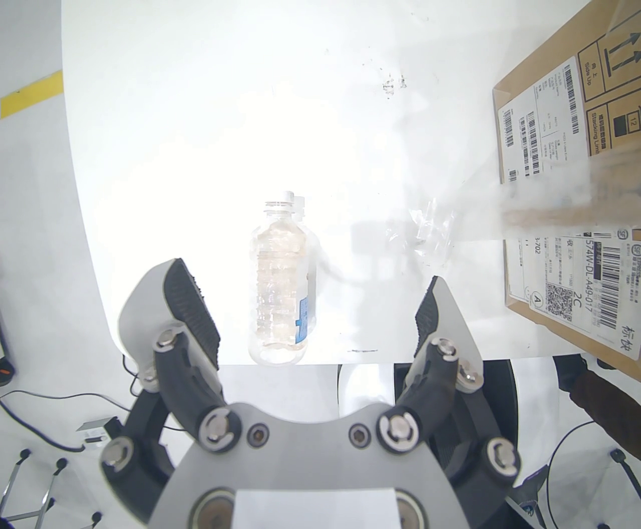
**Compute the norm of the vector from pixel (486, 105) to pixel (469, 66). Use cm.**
4.5

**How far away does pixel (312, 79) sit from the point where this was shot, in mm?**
251

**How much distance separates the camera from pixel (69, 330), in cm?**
106.4

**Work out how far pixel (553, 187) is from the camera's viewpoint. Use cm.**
18.1

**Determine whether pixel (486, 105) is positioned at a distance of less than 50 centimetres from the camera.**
yes

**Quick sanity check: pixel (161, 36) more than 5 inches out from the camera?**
yes

